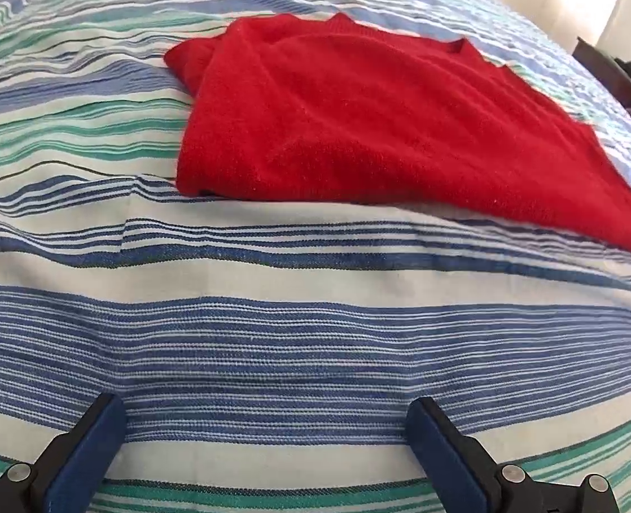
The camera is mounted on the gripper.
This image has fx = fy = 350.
From where this photo was taken, how far away is the surface at 519,404?
[a] 3.3cm
[b] 5.8cm
[c] 1.9cm
[d] 10.3cm
d
What is the depth value of the surface at 36,334?
[a] 8.8cm
[b] 33.2cm
[c] 17.1cm
a
what is distance of the surface at 83,199 to the camera
[a] 41.4cm
[b] 12.4cm
[c] 6.8cm
[d] 22.6cm
b
Is the surface at 143,354 less than 14cm away from where the picture was taken?
[a] Yes
[b] No
a
